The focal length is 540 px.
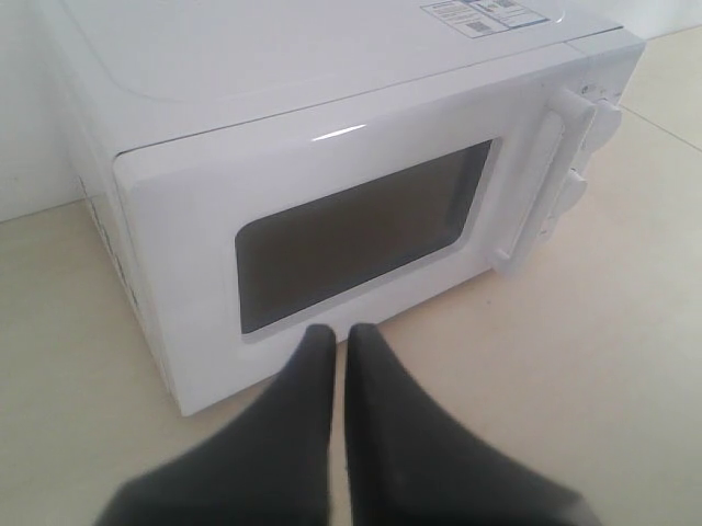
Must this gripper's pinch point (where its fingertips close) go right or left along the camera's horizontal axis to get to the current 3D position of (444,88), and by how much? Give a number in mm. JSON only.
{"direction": "right", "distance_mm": 61}

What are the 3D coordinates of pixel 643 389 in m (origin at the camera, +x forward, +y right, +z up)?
(0.510, 0.275, -0.141)

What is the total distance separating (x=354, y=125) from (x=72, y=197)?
448 mm

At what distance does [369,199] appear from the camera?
380 millimetres

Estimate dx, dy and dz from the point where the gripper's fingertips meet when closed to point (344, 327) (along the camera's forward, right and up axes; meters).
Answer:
(0.368, -0.005, -0.048)

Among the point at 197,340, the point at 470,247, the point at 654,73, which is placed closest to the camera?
the point at 197,340

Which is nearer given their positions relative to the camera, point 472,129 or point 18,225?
point 472,129

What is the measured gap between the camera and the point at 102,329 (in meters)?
0.515

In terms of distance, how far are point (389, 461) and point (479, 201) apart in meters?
0.410

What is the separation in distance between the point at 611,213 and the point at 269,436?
721 millimetres

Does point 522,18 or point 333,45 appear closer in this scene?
point 333,45

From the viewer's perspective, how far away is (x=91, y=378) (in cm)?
47.8

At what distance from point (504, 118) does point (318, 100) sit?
0.470ft

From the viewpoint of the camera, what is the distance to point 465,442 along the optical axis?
0.070 meters

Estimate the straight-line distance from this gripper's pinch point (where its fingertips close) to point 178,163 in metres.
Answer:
0.199

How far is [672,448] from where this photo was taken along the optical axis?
0.468m

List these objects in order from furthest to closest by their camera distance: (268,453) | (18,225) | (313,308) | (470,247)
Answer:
(18,225) > (470,247) > (313,308) > (268,453)

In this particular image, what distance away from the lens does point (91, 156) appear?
354mm

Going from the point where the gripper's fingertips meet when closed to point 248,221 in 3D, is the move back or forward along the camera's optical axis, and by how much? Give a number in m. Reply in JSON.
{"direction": "forward", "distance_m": 0.205}

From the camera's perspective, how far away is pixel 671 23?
1113mm

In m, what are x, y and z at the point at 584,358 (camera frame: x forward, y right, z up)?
(0.531, 0.229, -0.117)

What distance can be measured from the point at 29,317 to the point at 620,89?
572 millimetres

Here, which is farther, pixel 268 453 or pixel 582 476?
pixel 582 476

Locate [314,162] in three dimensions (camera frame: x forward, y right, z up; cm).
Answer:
(31.9, -2.0, 4.5)

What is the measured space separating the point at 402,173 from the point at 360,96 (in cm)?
6.5

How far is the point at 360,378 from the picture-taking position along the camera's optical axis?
10.3 cm

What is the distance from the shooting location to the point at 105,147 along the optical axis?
0.295m
